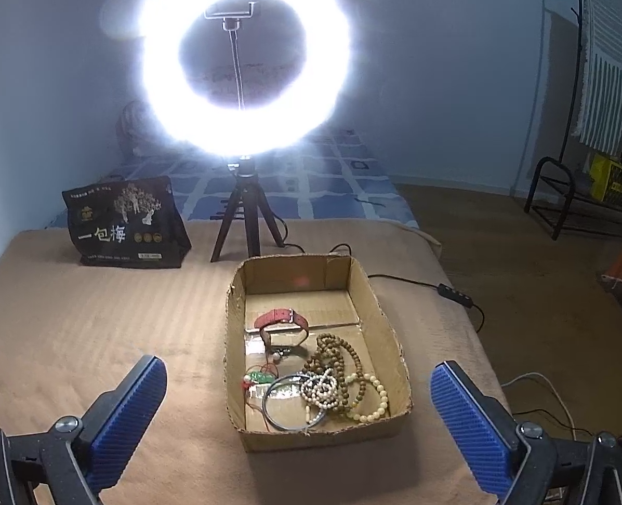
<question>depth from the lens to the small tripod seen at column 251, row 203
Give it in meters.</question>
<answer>0.463 m</answer>
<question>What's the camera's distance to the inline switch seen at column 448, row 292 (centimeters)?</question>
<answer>49.3 cm</answer>
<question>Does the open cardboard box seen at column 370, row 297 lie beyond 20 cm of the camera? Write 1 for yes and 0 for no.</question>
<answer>1</answer>
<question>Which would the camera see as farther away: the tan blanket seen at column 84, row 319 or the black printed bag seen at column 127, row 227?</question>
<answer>the black printed bag</answer>
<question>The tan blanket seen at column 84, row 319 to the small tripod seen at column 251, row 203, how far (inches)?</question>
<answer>12.8 in</answer>
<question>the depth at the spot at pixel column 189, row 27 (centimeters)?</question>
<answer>33.0 cm</answer>
